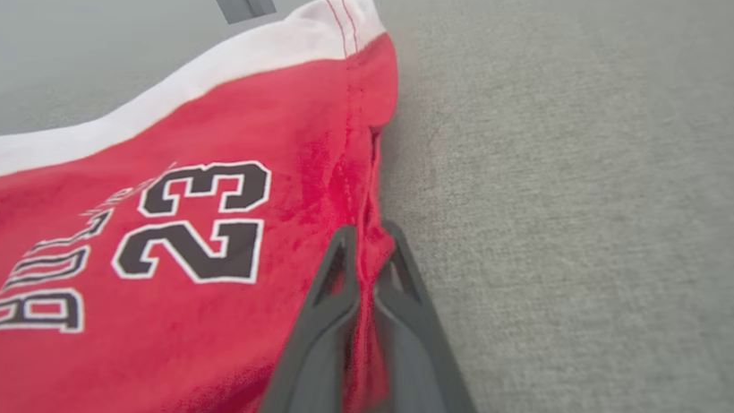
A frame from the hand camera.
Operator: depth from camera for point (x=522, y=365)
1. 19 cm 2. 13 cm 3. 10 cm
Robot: 3
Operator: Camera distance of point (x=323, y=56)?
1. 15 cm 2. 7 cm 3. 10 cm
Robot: 1
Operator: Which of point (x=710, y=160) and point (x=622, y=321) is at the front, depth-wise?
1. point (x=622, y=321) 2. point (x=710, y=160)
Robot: 1
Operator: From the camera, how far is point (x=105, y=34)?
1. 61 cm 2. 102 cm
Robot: 1
